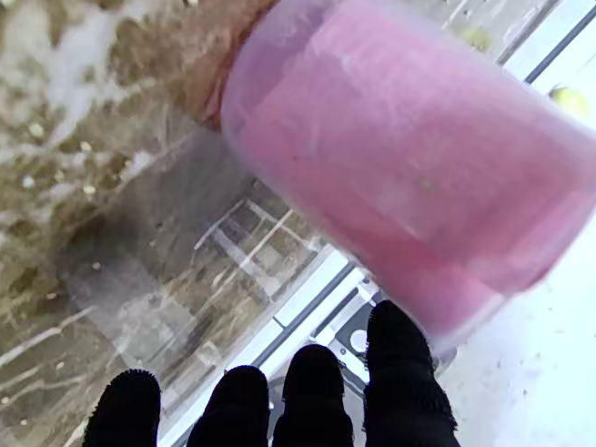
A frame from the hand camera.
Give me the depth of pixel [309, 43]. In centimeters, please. Maybe 11.2 centimeters.
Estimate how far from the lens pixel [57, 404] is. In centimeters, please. Maybe 18.6 centimeters.
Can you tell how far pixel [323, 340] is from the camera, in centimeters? Pixel [323, 340] sits about 49.6 centimeters away.
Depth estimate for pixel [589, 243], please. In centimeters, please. 49.5 centimeters from the camera.
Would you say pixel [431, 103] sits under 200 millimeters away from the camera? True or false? True.
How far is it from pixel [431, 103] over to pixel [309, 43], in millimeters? Best guess: 31 millimeters.
